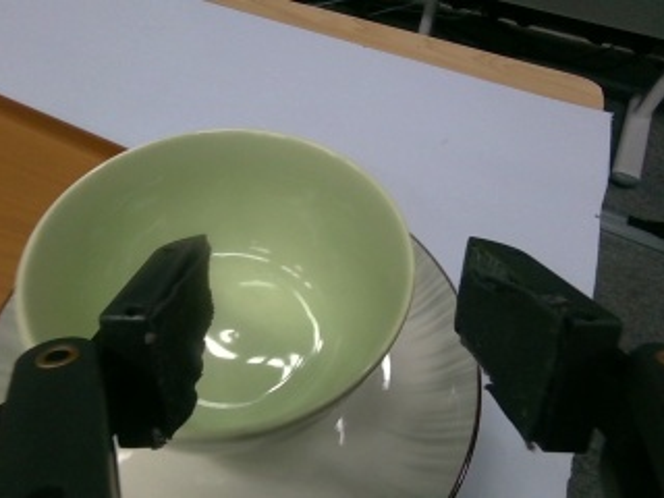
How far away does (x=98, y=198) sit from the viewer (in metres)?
0.16

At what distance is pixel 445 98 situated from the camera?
35.6cm

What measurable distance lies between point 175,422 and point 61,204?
0.10 m

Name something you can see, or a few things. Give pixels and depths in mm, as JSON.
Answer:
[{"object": "pale green bowl", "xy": [266, 208], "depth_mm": 194}, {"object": "white plate", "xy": [416, 426], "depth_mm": 172}]

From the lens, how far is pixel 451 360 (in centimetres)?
18.2

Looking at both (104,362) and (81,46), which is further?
(81,46)

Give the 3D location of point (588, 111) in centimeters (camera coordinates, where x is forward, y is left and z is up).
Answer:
(36.3, -19.5, 10.6)

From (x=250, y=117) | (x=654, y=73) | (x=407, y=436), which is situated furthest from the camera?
(x=654, y=73)

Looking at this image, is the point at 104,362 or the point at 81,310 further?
the point at 81,310

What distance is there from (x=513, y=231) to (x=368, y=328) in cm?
14.0

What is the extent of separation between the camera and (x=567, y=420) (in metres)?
0.07

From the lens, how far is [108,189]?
0.16 metres

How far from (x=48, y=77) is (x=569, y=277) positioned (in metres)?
0.38

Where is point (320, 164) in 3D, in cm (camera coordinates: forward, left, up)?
(17.9, 0.5, 3.3)

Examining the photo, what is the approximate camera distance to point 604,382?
0.235 ft

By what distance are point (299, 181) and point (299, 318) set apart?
0.194 feet

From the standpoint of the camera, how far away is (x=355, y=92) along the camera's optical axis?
1.148ft

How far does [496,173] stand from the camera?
301 mm
